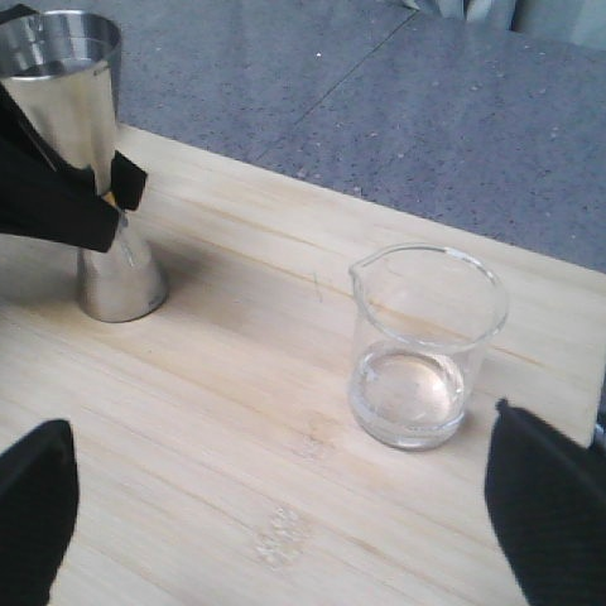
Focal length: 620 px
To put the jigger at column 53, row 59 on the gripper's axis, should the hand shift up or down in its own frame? up
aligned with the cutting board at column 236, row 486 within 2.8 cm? no
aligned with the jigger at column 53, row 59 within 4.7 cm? no
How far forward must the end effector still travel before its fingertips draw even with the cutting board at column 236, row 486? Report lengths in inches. approx. 3.0 in
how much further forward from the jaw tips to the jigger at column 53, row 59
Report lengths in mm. approx. 123 mm
